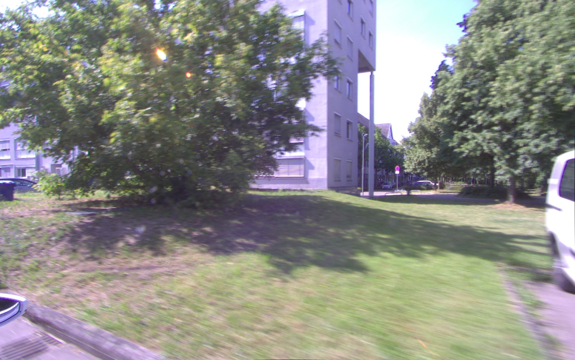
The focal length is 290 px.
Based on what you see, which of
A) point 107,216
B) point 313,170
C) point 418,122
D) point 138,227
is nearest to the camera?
point 138,227

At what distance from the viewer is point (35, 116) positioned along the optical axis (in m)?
7.21

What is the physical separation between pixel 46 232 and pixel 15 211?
206cm

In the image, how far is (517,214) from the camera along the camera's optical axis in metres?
13.2

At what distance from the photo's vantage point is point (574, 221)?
3.61m

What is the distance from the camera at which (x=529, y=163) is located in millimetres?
13599

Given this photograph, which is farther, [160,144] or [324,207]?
[324,207]

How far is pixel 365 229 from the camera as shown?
6.71 meters

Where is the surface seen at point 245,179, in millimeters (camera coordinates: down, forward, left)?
(-132, 6832, 983)

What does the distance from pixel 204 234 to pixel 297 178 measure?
48.4 feet

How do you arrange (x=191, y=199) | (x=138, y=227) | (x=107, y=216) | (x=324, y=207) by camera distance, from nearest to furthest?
(x=138, y=227), (x=107, y=216), (x=191, y=199), (x=324, y=207)

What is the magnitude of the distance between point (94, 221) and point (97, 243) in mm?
952

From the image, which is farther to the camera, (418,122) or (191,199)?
(418,122)

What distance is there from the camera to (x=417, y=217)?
32.7 ft

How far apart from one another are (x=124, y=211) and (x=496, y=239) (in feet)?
28.5

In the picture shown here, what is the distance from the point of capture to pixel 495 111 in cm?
1466

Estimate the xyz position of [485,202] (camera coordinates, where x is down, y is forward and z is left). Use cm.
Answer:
(106, 1934, -1301)

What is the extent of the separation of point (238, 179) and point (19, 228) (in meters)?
4.10

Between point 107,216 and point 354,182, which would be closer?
point 107,216

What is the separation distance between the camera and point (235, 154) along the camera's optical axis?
7626 millimetres

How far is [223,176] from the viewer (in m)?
7.29

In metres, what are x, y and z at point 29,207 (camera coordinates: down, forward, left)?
(0.53, 7.41, 6.51)

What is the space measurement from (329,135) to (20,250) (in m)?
17.0
